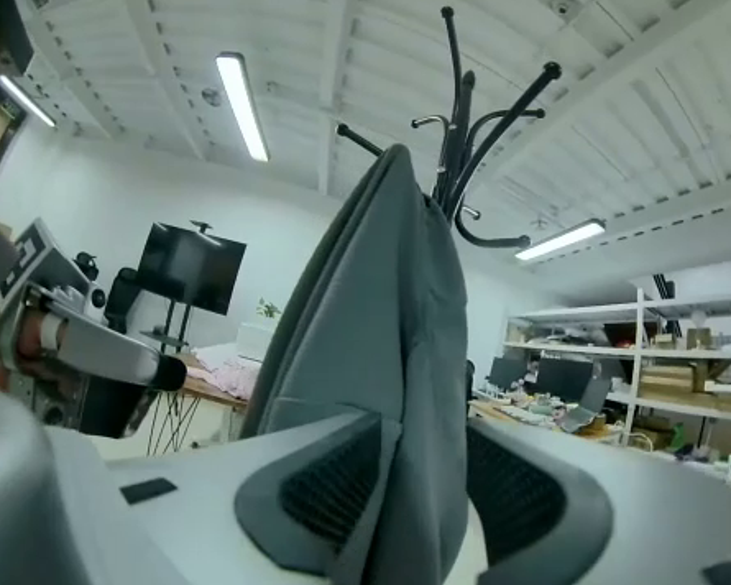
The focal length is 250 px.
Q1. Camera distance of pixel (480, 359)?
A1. 3.07 meters

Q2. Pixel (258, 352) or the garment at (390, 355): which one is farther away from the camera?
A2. Pixel (258, 352)

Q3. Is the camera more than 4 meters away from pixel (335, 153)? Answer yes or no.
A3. No

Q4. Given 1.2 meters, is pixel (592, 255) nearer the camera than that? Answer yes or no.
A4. No

